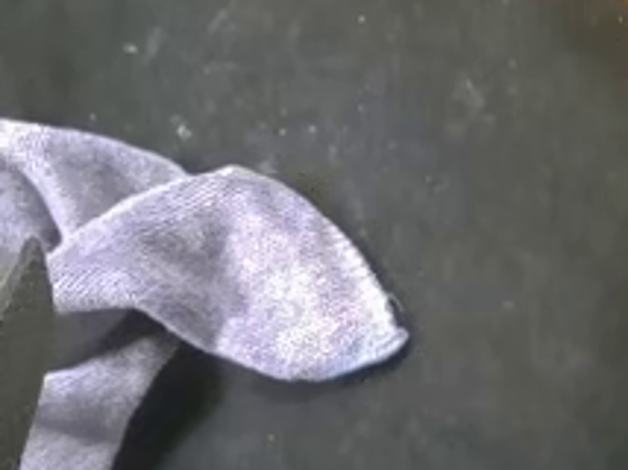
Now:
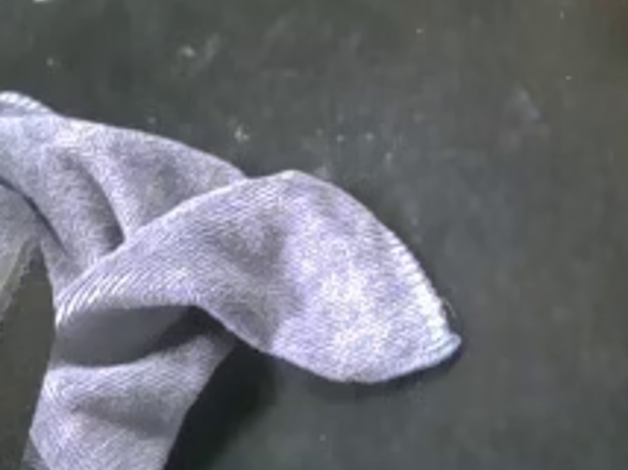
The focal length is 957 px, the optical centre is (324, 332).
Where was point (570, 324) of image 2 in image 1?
[518, 315]
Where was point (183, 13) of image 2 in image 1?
[122, 7]
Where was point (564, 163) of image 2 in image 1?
[509, 151]
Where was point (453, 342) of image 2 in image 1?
[401, 337]
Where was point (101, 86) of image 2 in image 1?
[40, 85]
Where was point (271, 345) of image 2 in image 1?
[215, 345]
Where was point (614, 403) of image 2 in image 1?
[564, 395]
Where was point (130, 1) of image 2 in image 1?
out of view
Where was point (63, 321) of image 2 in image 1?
out of view
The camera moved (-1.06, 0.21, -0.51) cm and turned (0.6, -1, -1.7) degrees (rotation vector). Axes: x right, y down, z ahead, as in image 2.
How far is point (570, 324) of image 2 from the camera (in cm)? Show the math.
Match in image 1: (518, 315)
Lens distortion: small
Without the rotation = (518, 315) rotated by (-0.6, 1, 1.7) degrees = (536, 331)
Shift in x = 536 - 570 = -34 px
Pixels from centre = 536 - 324 = 212 px
Depth = (focal length * move right - pixels from centre * move ahead) / shift = (957 * (-1.06) - 212 * (-0.51)) / (-34) = (-1014.42 - (-108.12)) / (-34) = -906.3 / (-34) = 26.7 cm
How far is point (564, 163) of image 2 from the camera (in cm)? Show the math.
Match in image 1: (509, 151)
Lens distortion: small
Without the rotation = (509, 151) rotated by (-0.6, 1, 1.7) degrees = (531, 167)
Shift in x = 531 - 564 = -33 px
Pixels from centre = 531 - 324 = 207 px
Depth = (focal length * move right - pixels from centre * move ahead) / shift = (957 * (-1.06) - 207 * (-0.51)) / (-33) = (-1014.42 - (-105.57)) / (-33) = -908.85 / (-33) = 27.5 cm
